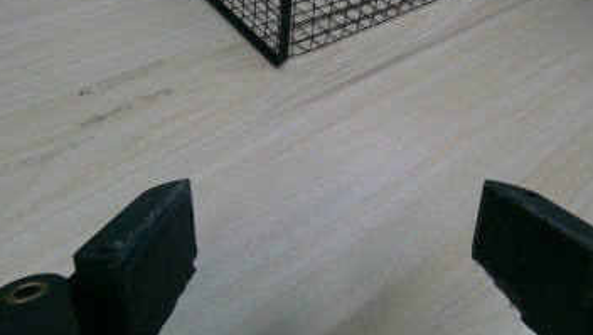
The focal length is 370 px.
As seen in the photo, which lies farther from the camera: the spot at (122, 199) or the spot at (538, 96)?
Answer:
The spot at (538, 96)
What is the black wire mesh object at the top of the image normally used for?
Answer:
Holding or storing items.
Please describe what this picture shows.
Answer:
The picture shows two dark gripper fingers above a pale wood-grain surface, with part of a black wire mesh container at the top edge.
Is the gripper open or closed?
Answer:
The gripper is open.
Next: the spot at (543, 29) or the basket at (283, 17), which is closer to the camera?
Answer:
The basket at (283, 17)
Find the distance between the spot at (507, 120) and the camera. Report lengths in metres.
Answer:
Roughly 0.217 metres
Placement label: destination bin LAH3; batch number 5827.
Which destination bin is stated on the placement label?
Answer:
The stated destination bin is LAH3.
